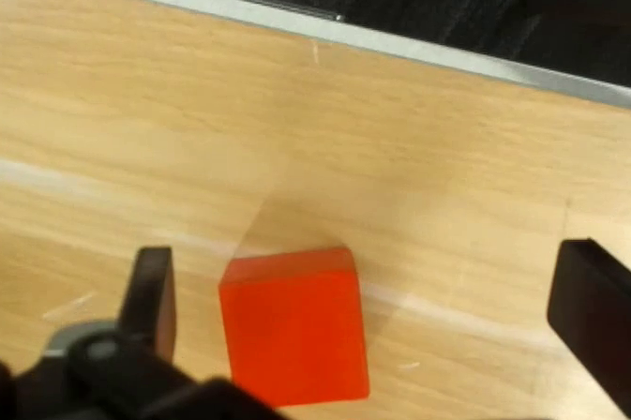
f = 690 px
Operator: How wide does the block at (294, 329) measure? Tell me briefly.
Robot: The real width of the block at (294, 329) is roughly 3.9 cm.
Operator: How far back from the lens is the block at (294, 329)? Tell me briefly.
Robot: The estimated depth of the block at (294, 329) from the camera is 19.5 cm.
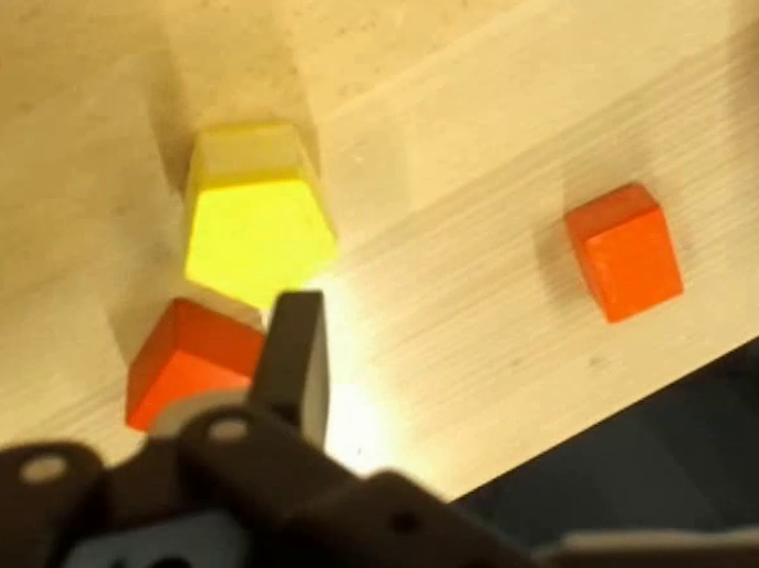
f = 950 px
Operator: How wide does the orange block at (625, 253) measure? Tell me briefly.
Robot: The real width of the orange block at (625, 253) is roughly 3.1 cm.
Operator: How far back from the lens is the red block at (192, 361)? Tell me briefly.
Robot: The estimated depth of the red block at (192, 361) from the camera is 28.9 cm.
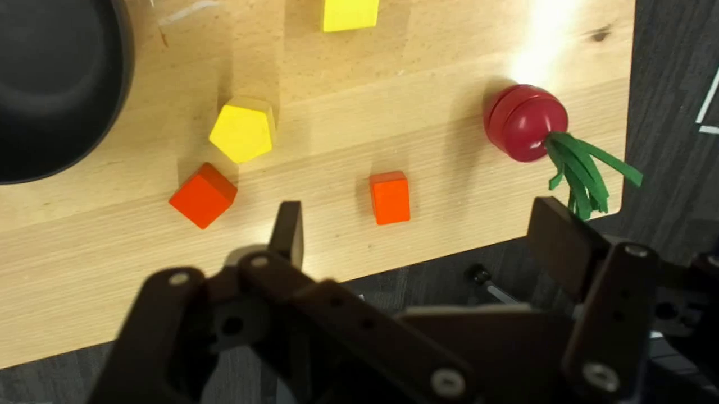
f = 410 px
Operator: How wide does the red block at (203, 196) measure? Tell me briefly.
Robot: The real width of the red block at (203, 196) is roughly 4.4 cm.
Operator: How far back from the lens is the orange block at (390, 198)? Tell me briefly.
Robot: The estimated depth of the orange block at (390, 198) from the camera is 34.0 cm.
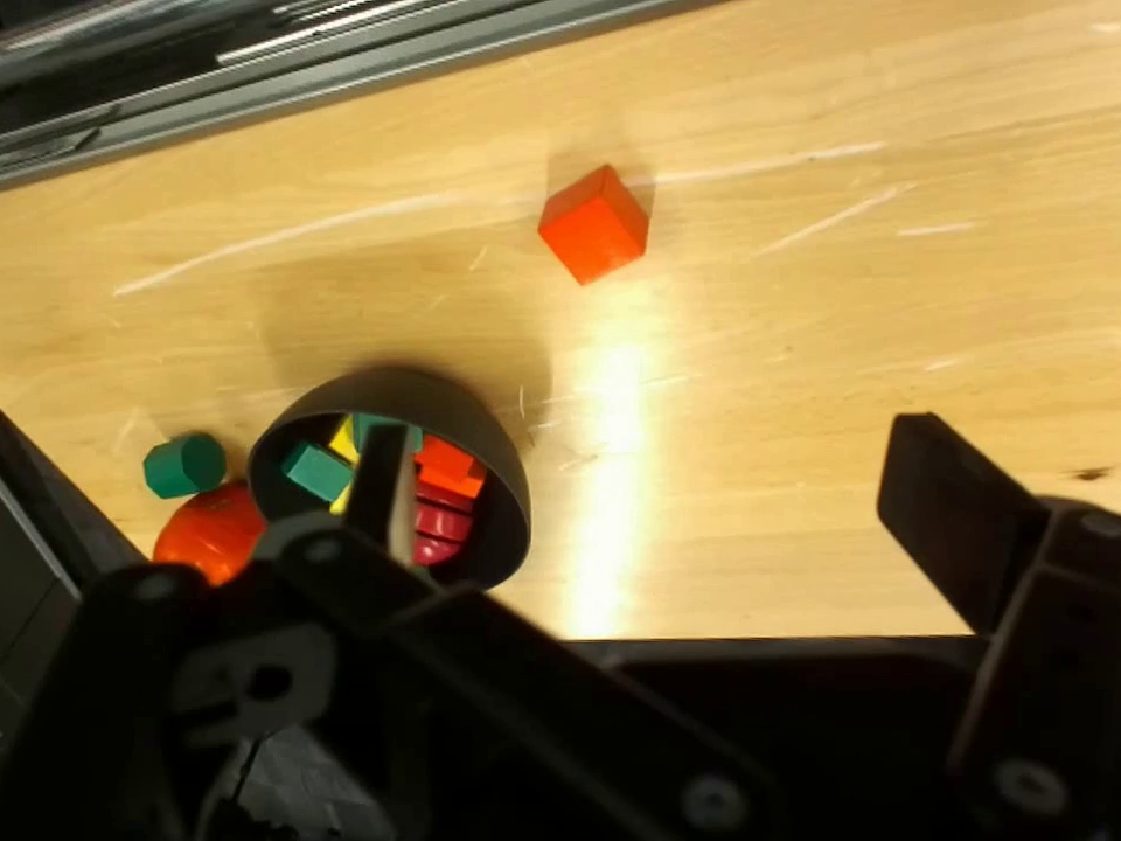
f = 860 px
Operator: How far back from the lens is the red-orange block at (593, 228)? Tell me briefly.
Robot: The estimated depth of the red-orange block at (593, 228) from the camera is 38.9 cm.
